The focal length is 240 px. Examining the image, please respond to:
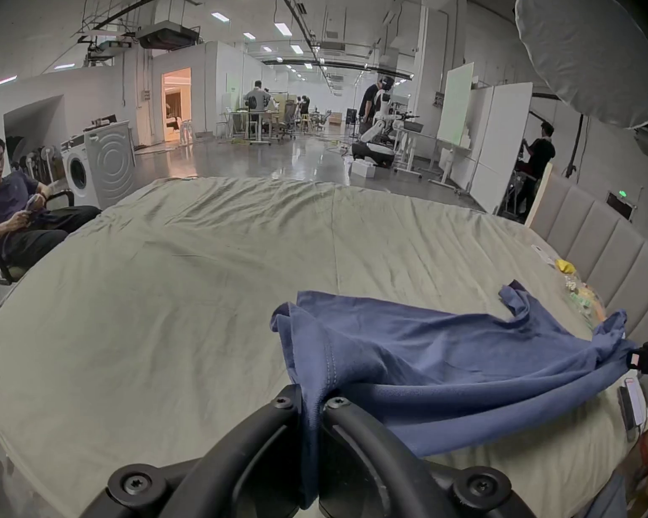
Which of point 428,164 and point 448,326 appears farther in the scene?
point 428,164

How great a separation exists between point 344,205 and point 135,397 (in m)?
0.74

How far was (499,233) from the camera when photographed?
827 millimetres

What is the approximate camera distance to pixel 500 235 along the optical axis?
2.672 feet

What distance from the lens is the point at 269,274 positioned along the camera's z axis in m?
0.44

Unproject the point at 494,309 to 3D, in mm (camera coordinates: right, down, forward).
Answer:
(380, 101, 439)

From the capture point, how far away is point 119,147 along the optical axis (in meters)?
1.60

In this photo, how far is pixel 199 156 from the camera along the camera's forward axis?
3.96m

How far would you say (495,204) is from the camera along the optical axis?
2.39m

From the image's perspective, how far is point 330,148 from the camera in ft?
15.64

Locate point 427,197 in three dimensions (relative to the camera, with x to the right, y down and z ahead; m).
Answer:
(1.298, -0.789, 2.794)

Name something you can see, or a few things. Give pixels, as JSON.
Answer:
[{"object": "person", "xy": [6, 215]}]

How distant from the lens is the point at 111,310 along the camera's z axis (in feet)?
1.02

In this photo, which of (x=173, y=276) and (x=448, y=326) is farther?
(x=173, y=276)

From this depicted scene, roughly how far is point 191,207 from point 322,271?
19.51 inches

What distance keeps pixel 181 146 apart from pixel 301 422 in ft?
21.33

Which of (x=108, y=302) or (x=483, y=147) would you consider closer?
(x=108, y=302)

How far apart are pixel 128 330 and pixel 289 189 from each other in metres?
0.71
